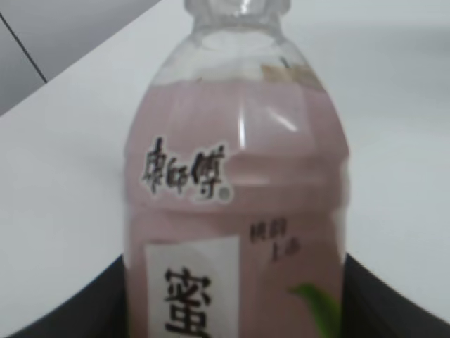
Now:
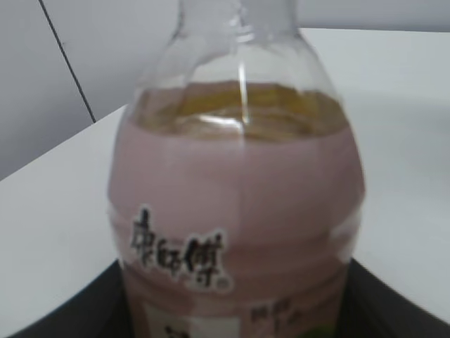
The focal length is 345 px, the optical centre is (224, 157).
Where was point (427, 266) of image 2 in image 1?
[393, 188]
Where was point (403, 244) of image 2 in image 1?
[370, 169]
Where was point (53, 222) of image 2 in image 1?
[16, 187]
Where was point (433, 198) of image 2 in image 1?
[399, 122]
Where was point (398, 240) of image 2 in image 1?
[365, 166]
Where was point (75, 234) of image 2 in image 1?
[41, 196]
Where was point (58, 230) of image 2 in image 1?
[22, 195]
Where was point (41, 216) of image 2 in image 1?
[3, 183]
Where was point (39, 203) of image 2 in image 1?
out of view
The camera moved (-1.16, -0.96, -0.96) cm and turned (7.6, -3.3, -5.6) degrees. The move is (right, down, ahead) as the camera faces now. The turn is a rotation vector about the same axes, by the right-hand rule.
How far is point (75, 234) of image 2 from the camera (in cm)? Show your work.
Same point in image 1: (41, 196)
Lens distortion: small
Corrected for the turn = (41, 196) rotated by (-7.6, 3.3, 5.6) degrees = (57, 224)
Parallax in x = 57 - 75 = -18 px
Pixels from centre = 57 - 224 = -167 px
Depth = (focal length × move right - pixels from centre × move ahead) / parallax = (345 × (-1.16) - (-167) × (-0.96)) / (-18) = (-400.2 - 160.32) / (-18) = -560.52 / (-18) = 31.1 cm
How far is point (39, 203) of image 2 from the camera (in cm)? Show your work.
Same point in image 1: out of view, so can't triangulate
Depth by eye ≈ 36.6 cm
